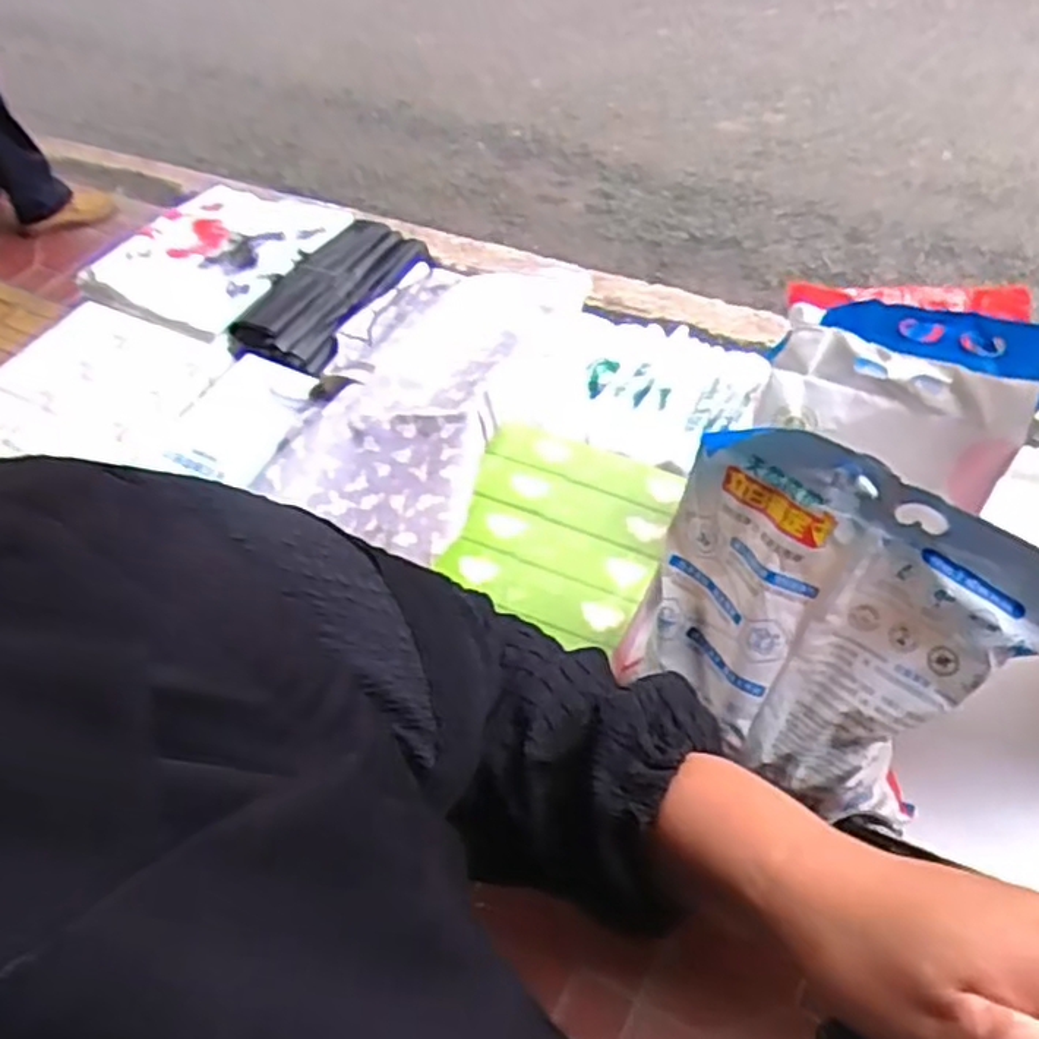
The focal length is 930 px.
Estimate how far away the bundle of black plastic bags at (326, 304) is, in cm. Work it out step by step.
Opposite edges: (266, 359), (394, 230)
Real span ~ 27.5 cm
Span in pixels = sqrt((394 - 266)**2 + (359 - 230)**2) = 182 px
Depth = focal length * real span / span in pixels = 930 * 27.5 / 182 = 140.5 cm
